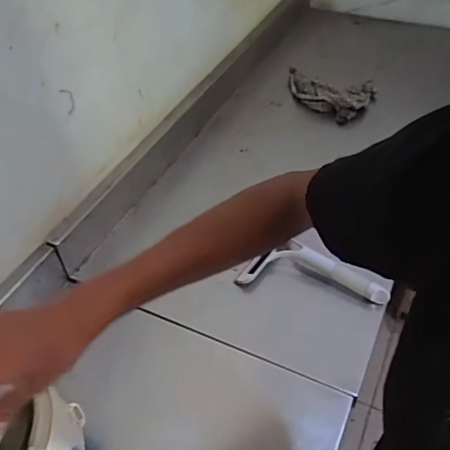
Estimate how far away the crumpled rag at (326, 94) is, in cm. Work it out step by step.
Edge pixels: (287, 83), (375, 98)
True size ≈ 23.7 cm
Size in the image = √((375 − 287)² + (98 − 83)²) = 89 px
Focal length ≈ 480 px
Distance = focal length × true size ÷ size in the image = 480 × 23.7 ÷ 89 = 127.8 cm
